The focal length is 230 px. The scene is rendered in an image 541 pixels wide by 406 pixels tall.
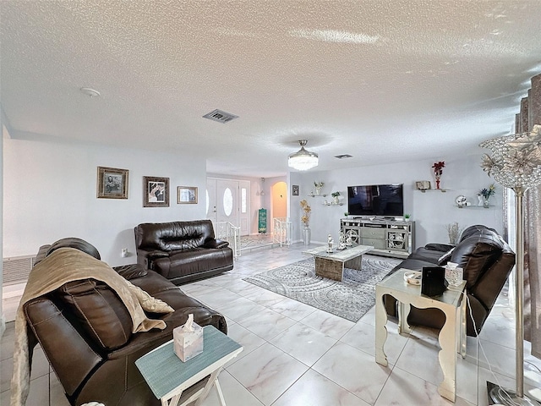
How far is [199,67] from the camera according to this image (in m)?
1.69

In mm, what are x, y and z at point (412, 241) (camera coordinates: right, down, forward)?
(3349, 904, 5340)

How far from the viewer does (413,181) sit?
5.44 metres

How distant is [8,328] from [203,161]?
152 inches

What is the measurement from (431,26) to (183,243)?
4326 mm

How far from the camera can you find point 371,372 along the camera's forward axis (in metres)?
1.75

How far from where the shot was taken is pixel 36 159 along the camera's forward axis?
11.1 feet

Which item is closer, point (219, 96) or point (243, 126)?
point (219, 96)

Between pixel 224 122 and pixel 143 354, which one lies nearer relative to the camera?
pixel 143 354

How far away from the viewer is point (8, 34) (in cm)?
136

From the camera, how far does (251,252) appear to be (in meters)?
6.07

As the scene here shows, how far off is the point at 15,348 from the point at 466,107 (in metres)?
3.99

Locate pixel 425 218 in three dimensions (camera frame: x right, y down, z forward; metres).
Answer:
(3.63, 0.37, 5.31)

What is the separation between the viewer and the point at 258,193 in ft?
29.9

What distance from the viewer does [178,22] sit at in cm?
127

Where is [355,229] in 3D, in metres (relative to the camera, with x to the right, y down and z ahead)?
(2.20, 0.69, 5.87)

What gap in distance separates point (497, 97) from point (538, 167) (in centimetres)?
127

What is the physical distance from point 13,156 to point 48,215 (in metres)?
0.92

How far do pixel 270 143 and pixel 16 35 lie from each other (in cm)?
287

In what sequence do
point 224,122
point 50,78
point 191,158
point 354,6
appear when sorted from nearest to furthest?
point 354,6 < point 50,78 < point 224,122 < point 191,158

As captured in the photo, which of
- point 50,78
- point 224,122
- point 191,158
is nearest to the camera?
point 50,78

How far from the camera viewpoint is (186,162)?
499cm

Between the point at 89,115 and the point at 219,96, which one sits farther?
the point at 89,115
